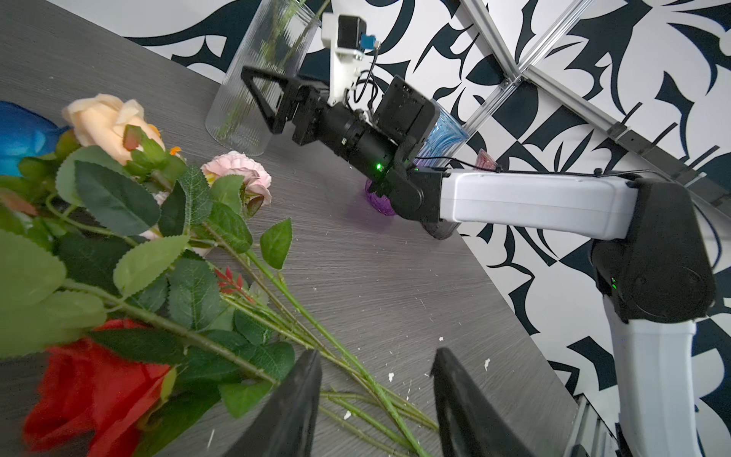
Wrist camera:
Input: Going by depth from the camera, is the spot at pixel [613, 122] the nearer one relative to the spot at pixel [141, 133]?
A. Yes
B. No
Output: B.
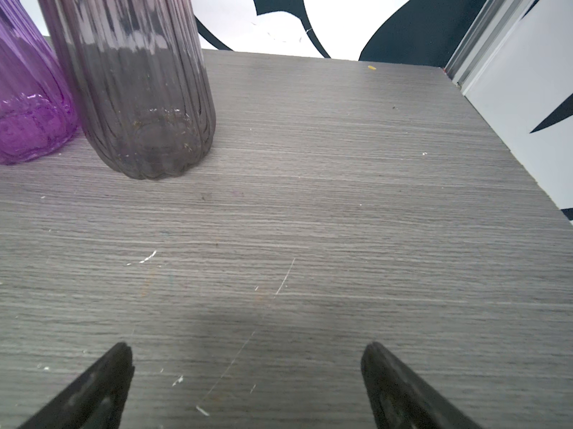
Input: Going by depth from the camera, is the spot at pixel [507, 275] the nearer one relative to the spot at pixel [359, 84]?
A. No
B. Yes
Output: B.
